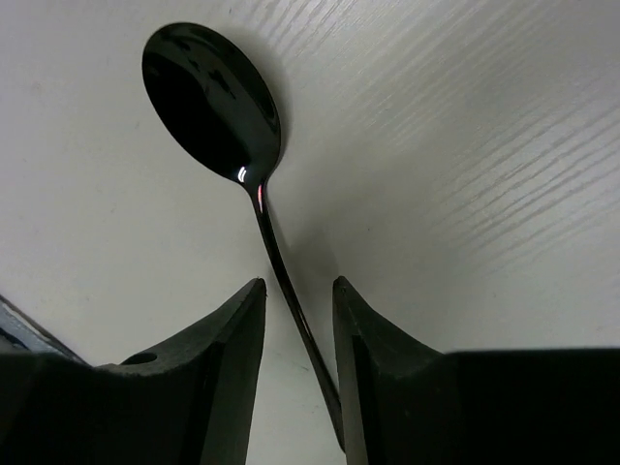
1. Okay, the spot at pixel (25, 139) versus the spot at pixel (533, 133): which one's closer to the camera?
the spot at pixel (533, 133)
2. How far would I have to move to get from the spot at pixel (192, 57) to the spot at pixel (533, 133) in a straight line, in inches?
4.2 inches
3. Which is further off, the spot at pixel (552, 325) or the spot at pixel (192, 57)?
the spot at pixel (552, 325)
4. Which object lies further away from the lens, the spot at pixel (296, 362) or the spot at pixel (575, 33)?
the spot at pixel (296, 362)
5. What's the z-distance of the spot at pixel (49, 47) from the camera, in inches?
5.2 inches
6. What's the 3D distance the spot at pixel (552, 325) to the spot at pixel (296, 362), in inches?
4.4 inches
